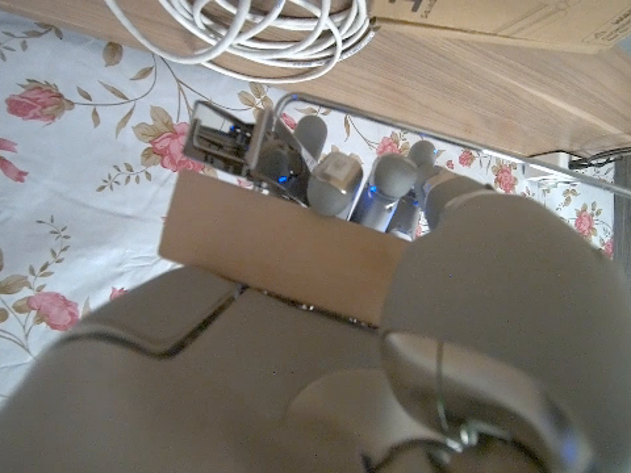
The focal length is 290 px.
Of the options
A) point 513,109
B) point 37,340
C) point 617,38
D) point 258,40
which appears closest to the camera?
point 617,38

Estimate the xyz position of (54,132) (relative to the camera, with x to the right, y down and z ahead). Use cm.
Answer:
(-25.3, -9.4, 31.8)

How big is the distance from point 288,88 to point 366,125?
0.127 metres

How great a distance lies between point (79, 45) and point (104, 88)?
3.9cm

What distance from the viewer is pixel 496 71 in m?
0.308

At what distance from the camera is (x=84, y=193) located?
32.7 cm

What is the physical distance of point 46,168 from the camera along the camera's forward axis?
317mm

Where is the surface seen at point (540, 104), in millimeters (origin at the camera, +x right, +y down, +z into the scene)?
(308, -167, 374)

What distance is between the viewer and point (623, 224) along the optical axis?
1376 mm

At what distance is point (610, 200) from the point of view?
697mm

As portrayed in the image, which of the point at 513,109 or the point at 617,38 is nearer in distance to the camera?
the point at 617,38

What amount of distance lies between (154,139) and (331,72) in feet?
0.686

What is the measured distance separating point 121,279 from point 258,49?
26.4cm

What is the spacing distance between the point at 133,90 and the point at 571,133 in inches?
25.24

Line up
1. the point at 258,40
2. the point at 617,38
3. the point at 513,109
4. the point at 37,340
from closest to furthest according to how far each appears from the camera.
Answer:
the point at 617,38, the point at 258,40, the point at 37,340, the point at 513,109

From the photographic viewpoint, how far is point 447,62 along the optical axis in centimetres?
29.9

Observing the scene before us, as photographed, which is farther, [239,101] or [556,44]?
[239,101]

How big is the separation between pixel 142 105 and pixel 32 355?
258mm

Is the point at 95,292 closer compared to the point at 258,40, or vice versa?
the point at 258,40

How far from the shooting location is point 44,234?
0.316 meters

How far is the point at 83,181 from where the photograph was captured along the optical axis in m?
0.326

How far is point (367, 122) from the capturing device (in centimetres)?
44.5

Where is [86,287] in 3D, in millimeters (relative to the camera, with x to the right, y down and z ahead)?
(-235, 49, 328)
